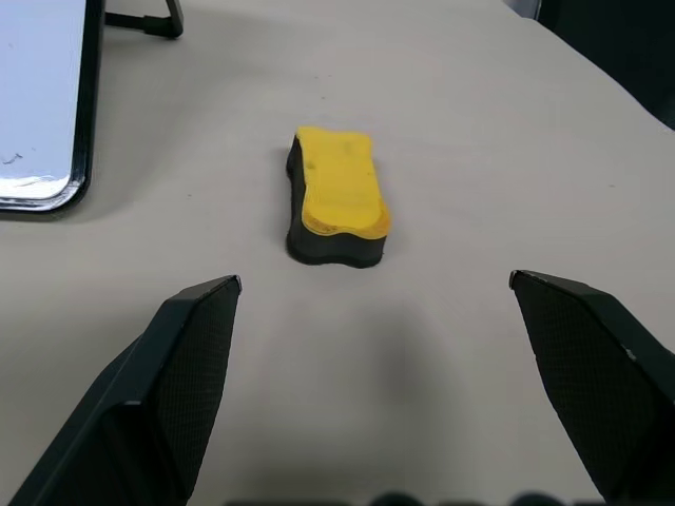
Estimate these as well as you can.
Looking at the eraser, how wide is it? Measure in centimetres. Round it.
Answer: 3 cm.
